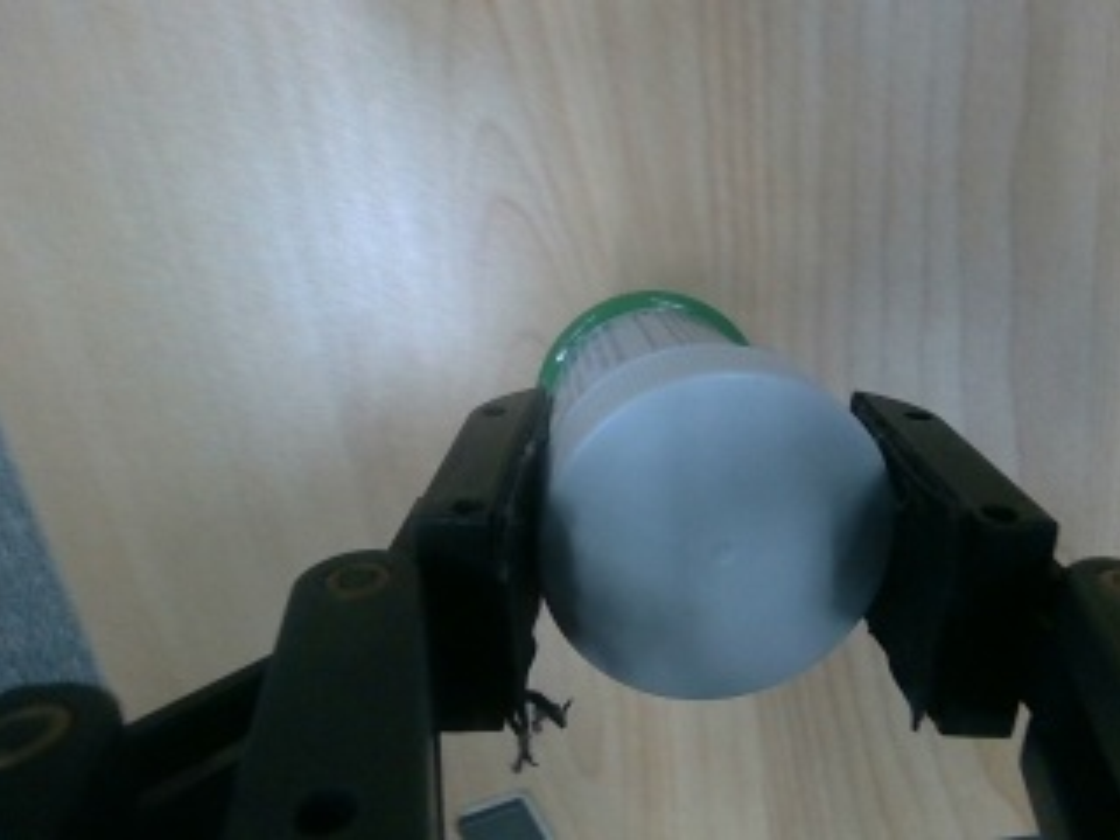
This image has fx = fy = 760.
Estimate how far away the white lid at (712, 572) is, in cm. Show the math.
True span: about 3.9 cm
Edge pixels: (700, 698), (734, 346)
Span in the image = sqrt((734 - 700)^2 + (698 - 346)^2) = 354 px
Depth = focal length * true span / span in the image = 760 * 3.9 / 354 = 8.4 cm
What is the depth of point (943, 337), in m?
0.176
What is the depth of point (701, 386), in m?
0.079
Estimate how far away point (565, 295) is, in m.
0.171
